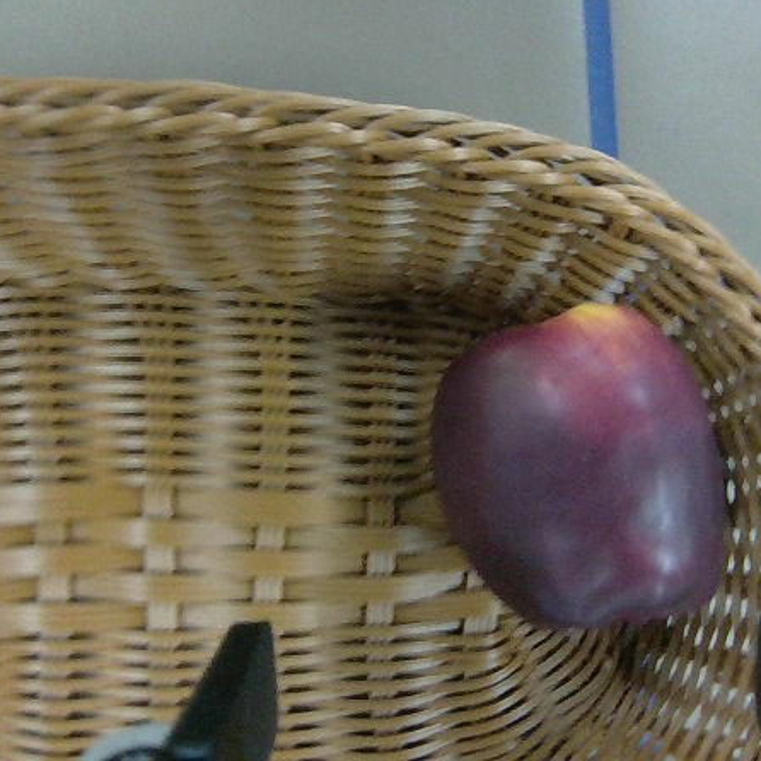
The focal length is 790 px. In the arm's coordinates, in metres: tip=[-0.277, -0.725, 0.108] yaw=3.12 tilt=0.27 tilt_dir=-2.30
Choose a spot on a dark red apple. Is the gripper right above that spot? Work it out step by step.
Dark red apple: at (579, 461)
Where the gripper would land: (445, 570)
Gap right in the image: about 0.025 m
Gap up in the image: about 0.034 m
Image right, in the arm's axes = (cos(yaw), sin(yaw)) = (cos(3.12), sin(3.12)) = (-1.000, 0.022)
Image up, in the arm's axes = (-sin(yaw), cos(yaw)) = (-0.022, -1.000)
Move = gap right * image right + gap up * image up = 0.025 * (-1.000, 0.022) + 0.034 * (-0.022, -1.000) = (-0.026, -0.033) m
New position = tip + move = (-0.277, -0.725) + (-0.026, -0.033) = (-0.303, -0.758) m
Length of the move = sqrt((-0.026)^2 + (-0.033)^2) = 0.042 m
Lined up (within 0.02 m)? 0.042 >= 0.02, so no
